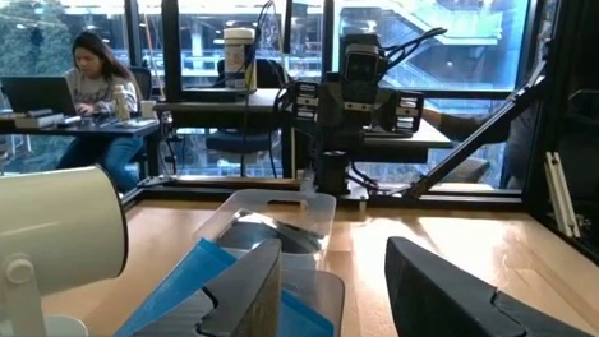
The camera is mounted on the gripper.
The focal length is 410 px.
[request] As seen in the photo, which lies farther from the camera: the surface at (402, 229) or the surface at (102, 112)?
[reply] the surface at (102, 112)
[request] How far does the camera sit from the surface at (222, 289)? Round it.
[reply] about 7cm
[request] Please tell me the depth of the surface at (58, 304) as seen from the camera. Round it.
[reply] about 43cm
